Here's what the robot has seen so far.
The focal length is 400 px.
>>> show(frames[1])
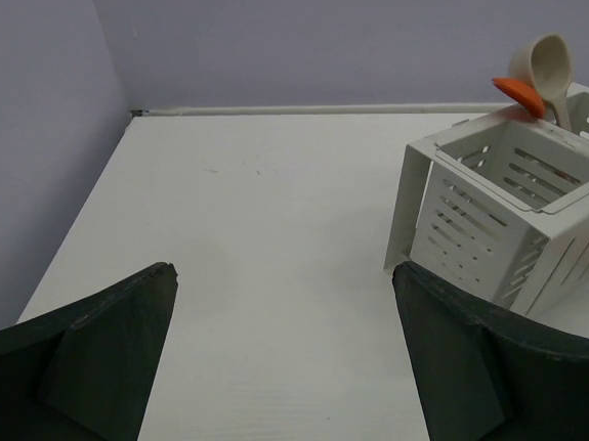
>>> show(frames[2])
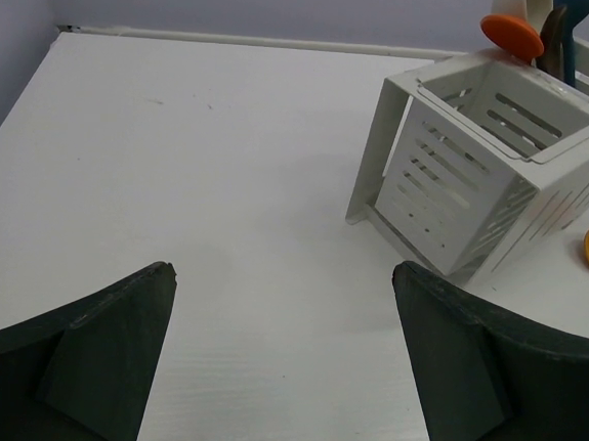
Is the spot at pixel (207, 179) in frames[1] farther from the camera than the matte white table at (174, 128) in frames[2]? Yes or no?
Yes.
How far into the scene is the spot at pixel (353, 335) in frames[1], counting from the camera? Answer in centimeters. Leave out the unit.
30.7
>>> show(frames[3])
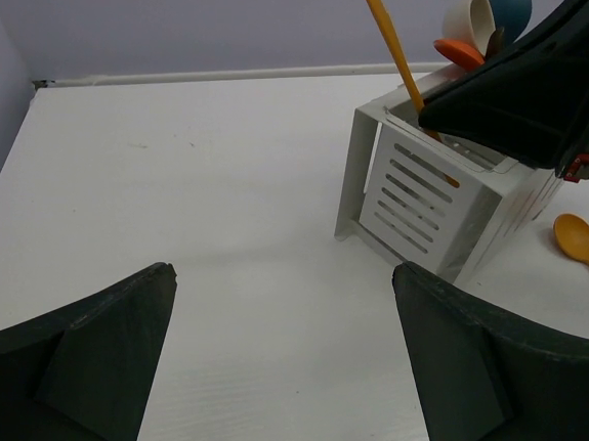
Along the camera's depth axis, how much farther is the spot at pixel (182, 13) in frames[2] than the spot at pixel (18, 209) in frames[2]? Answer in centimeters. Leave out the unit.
21.7
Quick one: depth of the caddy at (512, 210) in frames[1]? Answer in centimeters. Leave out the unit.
21.5
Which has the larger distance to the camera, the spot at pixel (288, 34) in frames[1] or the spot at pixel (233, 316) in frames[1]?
spot at pixel (288, 34) in frames[1]
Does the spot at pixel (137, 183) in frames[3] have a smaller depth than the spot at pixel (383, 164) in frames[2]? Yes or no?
No.
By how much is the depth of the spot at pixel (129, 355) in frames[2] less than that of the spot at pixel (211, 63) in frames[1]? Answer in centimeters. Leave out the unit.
45.8
